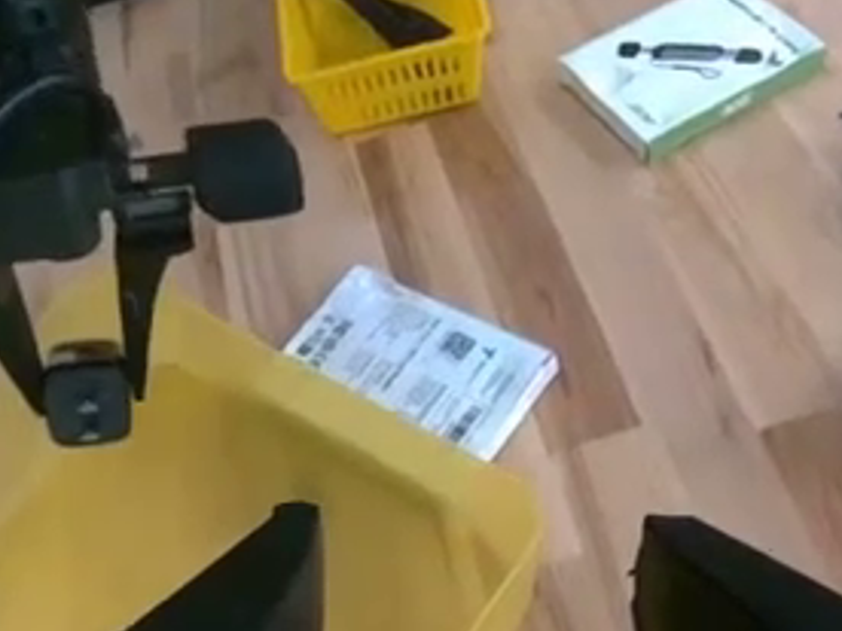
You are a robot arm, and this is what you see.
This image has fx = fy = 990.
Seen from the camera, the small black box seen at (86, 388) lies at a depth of 38.6 cm.
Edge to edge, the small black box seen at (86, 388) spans 3.3 cm.
